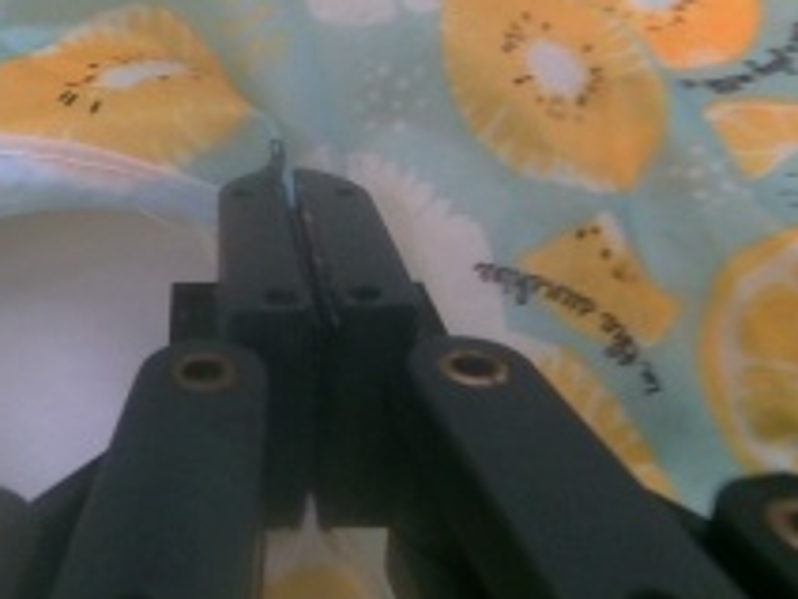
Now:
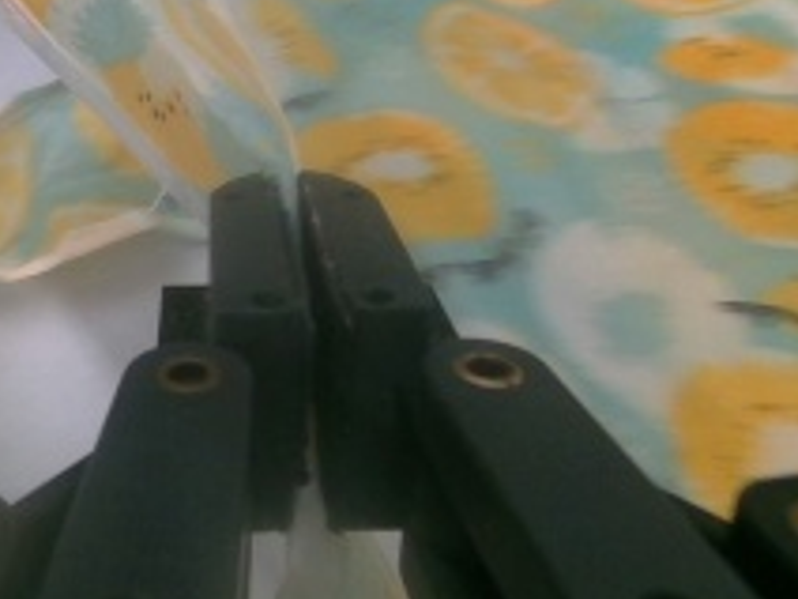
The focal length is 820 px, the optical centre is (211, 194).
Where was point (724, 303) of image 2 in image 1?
hidden
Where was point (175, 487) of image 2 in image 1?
on the gripper
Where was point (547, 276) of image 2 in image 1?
hidden
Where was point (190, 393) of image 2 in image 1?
on the gripper
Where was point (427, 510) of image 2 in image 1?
on the gripper
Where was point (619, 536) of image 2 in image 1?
on the gripper
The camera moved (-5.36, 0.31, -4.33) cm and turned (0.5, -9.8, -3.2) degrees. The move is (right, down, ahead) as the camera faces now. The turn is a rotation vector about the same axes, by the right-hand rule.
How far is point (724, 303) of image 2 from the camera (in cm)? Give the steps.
Same point in image 1: hidden, so can't triangulate
Estimated depth: about 16.9 cm
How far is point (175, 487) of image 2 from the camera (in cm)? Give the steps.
Same point in image 1: it moves with the camera, so can't triangulate
Estimated depth: about 5.8 cm
